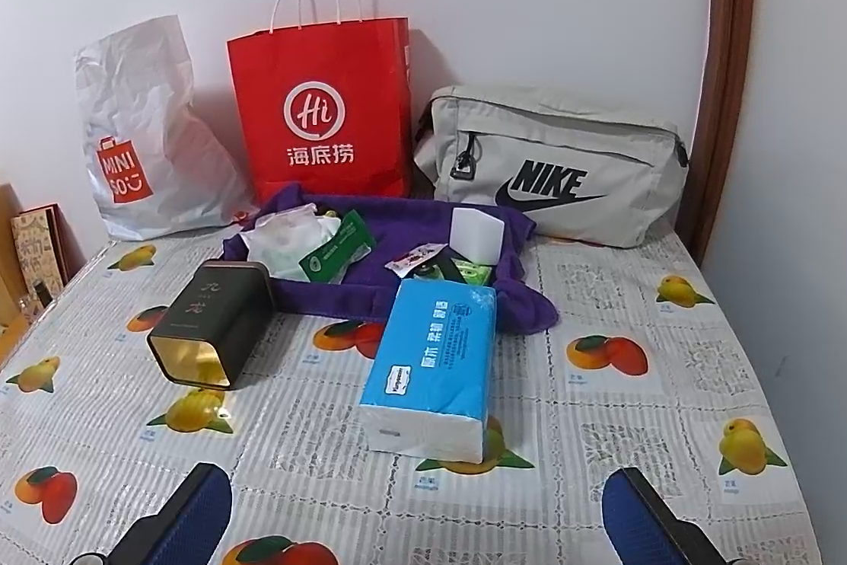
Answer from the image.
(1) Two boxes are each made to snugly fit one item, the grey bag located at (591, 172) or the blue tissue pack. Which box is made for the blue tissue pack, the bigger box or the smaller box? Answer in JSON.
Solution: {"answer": "the smaller box"}
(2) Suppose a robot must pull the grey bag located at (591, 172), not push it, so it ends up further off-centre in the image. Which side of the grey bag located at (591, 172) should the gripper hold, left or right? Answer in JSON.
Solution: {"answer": "right"}
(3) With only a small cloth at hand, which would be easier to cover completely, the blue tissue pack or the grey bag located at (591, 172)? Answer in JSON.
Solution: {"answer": "the blue tissue pack"}
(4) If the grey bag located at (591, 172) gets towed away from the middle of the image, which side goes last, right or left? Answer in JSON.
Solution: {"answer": "left"}
